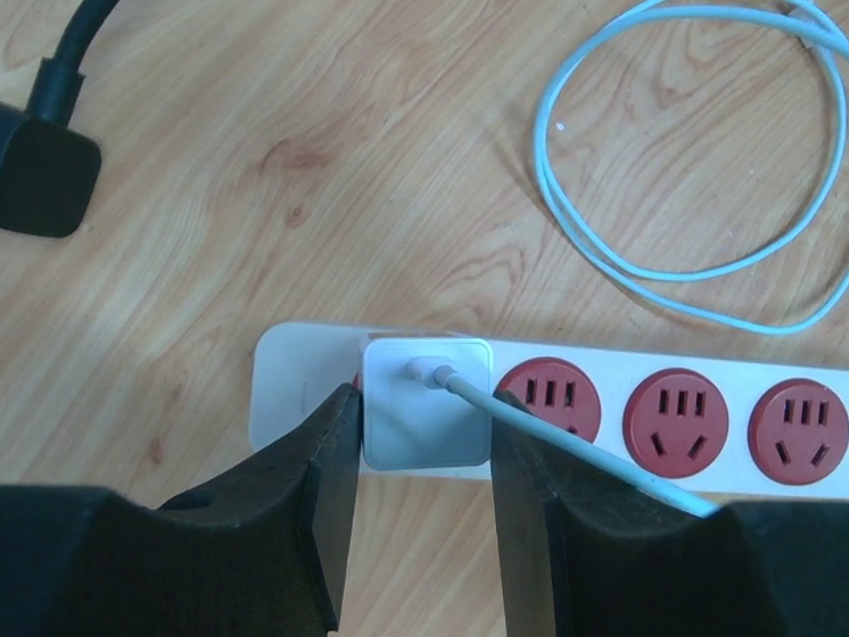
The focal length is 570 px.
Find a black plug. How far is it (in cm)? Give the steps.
Position in the image: (25, 165)
Endpoints: (5, 229), (59, 62)
Apparent size = √((59 - 5)² + (229 - 62)²) = 176 px
True size ≈ 5.2 cm
Depth = focal length × true size / apparent size = 570 × 5.2 / 176 = 16.8 cm
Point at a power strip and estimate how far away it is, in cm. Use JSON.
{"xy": [311, 352], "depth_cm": 17.6}
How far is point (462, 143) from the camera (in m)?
0.207
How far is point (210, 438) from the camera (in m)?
0.202
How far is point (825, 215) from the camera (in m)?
0.224
